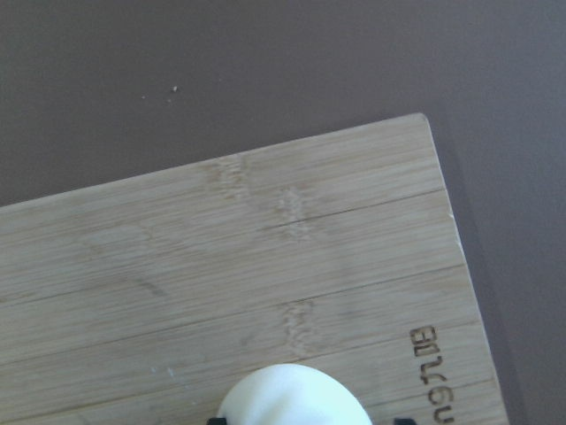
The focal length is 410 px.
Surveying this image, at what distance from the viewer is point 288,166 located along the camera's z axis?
171mm

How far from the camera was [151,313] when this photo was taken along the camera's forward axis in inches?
6.54

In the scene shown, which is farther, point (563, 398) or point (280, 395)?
point (563, 398)

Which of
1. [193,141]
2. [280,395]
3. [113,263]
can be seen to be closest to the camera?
[280,395]

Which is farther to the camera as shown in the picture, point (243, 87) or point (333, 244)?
point (243, 87)

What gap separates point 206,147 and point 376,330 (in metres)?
0.109

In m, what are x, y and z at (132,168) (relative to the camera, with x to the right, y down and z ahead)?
(-0.070, -0.021, 0.189)

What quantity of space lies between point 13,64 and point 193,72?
0.287 ft

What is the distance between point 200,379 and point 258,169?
0.087 meters

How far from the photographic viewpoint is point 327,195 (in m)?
0.169

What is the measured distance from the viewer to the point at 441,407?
159 millimetres

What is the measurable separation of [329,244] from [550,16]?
153mm

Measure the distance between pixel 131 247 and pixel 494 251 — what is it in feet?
0.511

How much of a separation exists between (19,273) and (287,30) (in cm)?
15.9

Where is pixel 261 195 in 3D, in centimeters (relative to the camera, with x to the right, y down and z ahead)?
(-0.9, -0.8, 17.0)

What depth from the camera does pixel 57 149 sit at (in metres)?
0.191

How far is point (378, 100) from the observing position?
0.190 meters

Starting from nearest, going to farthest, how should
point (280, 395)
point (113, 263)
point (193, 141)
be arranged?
point (280, 395) < point (113, 263) < point (193, 141)

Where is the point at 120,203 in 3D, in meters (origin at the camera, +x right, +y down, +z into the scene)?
(-0.068, -0.005, 0.172)

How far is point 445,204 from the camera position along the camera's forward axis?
0.168 m

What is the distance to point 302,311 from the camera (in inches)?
6.47

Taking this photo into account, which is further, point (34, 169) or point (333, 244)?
point (34, 169)

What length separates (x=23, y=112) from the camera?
0.194m
